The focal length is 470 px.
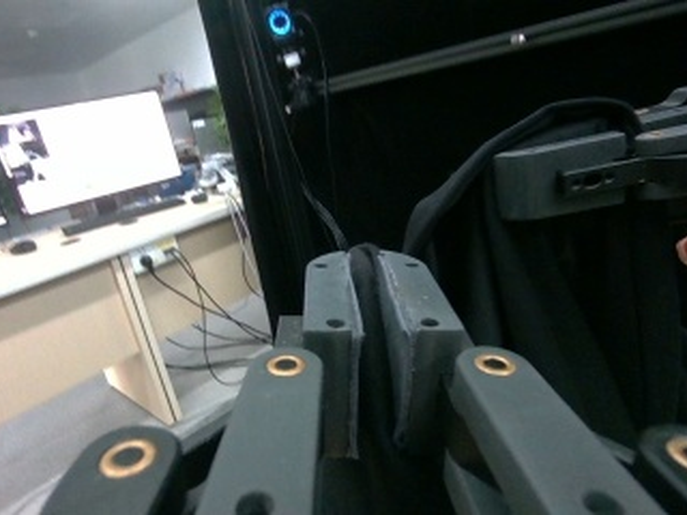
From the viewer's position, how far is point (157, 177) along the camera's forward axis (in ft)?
6.101

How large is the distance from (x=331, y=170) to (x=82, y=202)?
3.284 feet

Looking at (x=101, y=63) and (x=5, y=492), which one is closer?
(x=5, y=492)

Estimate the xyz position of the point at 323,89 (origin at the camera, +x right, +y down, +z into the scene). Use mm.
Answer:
(-58, -470, 1296)

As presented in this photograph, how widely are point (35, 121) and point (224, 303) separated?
3.044ft

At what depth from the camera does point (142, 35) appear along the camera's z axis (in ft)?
18.658

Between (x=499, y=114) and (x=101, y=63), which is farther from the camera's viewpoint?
(x=101, y=63)

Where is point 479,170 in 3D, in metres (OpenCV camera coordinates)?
(0.050, -0.032, 0.173)

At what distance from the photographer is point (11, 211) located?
1.616 meters

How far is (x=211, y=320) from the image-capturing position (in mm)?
1787

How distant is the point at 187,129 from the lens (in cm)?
532.9

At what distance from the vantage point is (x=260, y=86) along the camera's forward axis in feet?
4.308

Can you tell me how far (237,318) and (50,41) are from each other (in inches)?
209.88

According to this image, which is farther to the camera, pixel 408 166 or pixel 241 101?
pixel 241 101

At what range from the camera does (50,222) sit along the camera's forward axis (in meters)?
1.698

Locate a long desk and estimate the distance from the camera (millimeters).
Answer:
(33, 267), 1327 millimeters

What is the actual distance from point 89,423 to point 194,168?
3.792 ft

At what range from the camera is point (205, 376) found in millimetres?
2004
